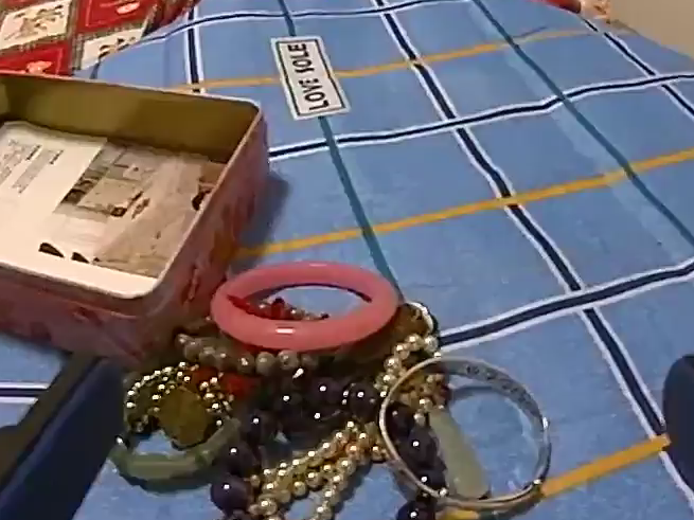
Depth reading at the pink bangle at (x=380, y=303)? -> 25.6 cm
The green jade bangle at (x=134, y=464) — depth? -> 21.0 cm
